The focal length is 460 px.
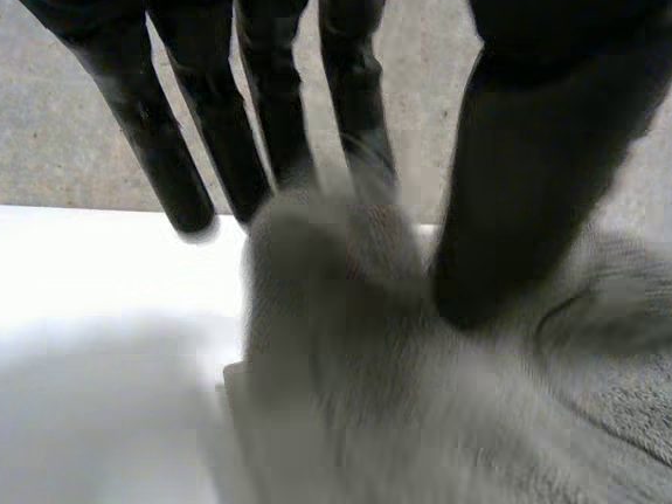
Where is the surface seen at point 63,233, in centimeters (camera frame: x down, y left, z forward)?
(-1.6, 22.9, 39.0)

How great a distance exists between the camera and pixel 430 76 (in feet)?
1.950

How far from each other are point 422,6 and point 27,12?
417mm

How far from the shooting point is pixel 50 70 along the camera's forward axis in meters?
0.431

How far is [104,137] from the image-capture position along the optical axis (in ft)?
1.519

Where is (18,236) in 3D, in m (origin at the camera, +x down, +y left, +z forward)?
(-0.012, 0.250, 0.365)

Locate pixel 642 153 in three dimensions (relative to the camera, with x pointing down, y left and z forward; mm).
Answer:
(-175, -544, 801)

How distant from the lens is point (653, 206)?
85.2cm

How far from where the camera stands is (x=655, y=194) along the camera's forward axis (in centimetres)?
84.5

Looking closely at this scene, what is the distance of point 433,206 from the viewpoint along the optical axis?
0.646m

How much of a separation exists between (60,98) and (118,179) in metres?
0.087

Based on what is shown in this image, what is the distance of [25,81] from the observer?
1.397 feet

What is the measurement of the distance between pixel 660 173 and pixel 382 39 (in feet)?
2.052

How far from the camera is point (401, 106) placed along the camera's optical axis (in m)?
0.588

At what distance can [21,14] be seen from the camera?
0.414m

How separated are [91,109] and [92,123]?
0.043 feet

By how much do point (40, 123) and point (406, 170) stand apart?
412 millimetres

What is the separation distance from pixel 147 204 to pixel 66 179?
78mm
